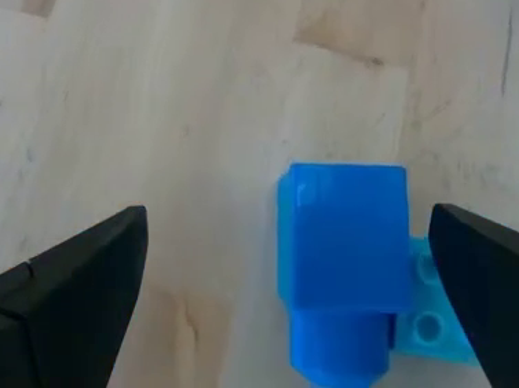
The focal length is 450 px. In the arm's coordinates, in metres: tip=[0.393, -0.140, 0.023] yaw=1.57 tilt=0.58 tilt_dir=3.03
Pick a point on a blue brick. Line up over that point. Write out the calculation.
Blue brick: at (342, 252)
Going straight down, the gripper lands at: (288, 224)
Offset right in the picture ~ 0.013 m
Offset up in the picture ~ -0.007 m
Picture right, in the arm's axes = (cos(yaw), sin(yaw)) = (cos(1.57), sin(1.57)) = (0.001, 1.000)
Picture up, in the arm's axes = (-sin(yaw), cos(yaw)) = (-1.000, 0.001)
Move = offset right * picture right + offset up * picture up = 0.013 * (0.001, 1.000) + (-0.007) * (-1.000, 0.001) = (0.007, 0.013) m
New position = tip + move = (0.393, -0.140) + (0.007, 0.013) = (0.400, -0.127) m
Distance to move = sqrt(0.007**2 + 0.013**2) = 0.015 m
Already lined up (within 0.02 m)? 0.015 < 0.02, so yes
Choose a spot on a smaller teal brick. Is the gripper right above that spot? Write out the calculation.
Smaller teal brick: at (428, 322)
Going straight down, the gripper lands at: (288, 224)
Offset right in the picture ~ 0.039 m
Offset up in the picture ~ -0.026 m
Picture right, in the arm's axes = (cos(yaw), sin(yaw)) = (cos(1.57), sin(1.57)) = (0.001, 1.000)
Picture up, in the arm's axes = (-sin(yaw), cos(yaw)) = (-1.000, 0.001)
Move = offset right * picture right + offset up * picture up = 0.039 * (0.001, 1.000) + (-0.026) * (-1.000, 0.001) = (0.026, 0.039) m
New position = tip + move = (0.393, -0.140) + (0.026, 0.039) = (0.419, -0.101) m
Distance to move = sqrt(0.026**2 + 0.039**2) = 0.047 m
Lined up (within 0.02 m)? 0.047 >= 0.02, so no
